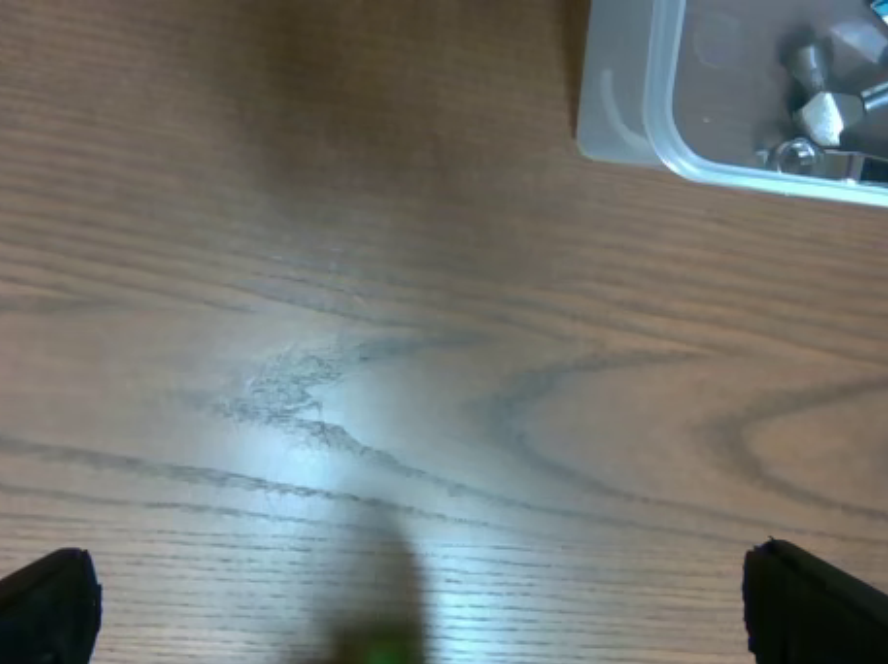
1. Whether the hammer is to the gripper's right.
Yep
2. Whether the container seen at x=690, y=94 is to the gripper's right.
Yep
3. The hammer relative to the end effector axis, up/down, as seen from the wrist camera?
4.7cm up
4. how far forward must the claw go to be level with the hammer
20.1cm
